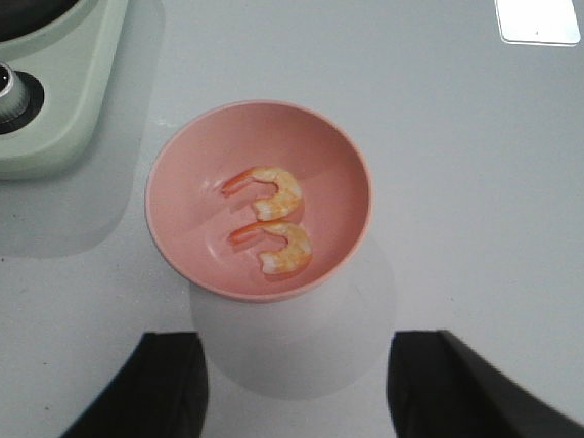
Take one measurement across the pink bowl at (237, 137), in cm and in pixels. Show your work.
Physical size: about 13.3 cm
Edges: (145, 201), (370, 201)
Size in pixels = 370 - 145 = 225 px
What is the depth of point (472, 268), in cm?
34.5
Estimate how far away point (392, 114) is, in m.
0.40
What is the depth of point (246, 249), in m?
0.34
